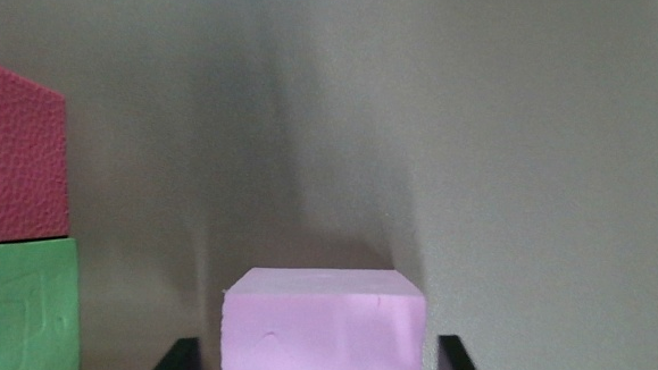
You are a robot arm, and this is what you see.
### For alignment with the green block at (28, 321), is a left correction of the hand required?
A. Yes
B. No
A

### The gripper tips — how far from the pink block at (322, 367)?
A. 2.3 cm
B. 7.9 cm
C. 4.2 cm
C

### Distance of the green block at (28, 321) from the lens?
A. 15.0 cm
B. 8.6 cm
A

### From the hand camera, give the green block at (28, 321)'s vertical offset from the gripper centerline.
1.5 cm up

